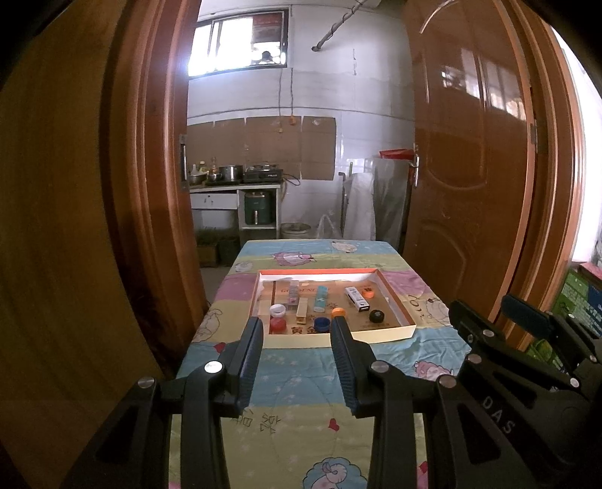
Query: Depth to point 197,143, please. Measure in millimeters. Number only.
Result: 2036
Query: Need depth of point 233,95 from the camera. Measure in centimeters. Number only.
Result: 185.0
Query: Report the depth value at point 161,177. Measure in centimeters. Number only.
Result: 28.3
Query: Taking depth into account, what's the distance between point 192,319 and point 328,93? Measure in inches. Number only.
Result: 94.2
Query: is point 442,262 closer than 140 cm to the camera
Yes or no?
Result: Yes.
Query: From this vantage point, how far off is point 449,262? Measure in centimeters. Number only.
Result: 82.4
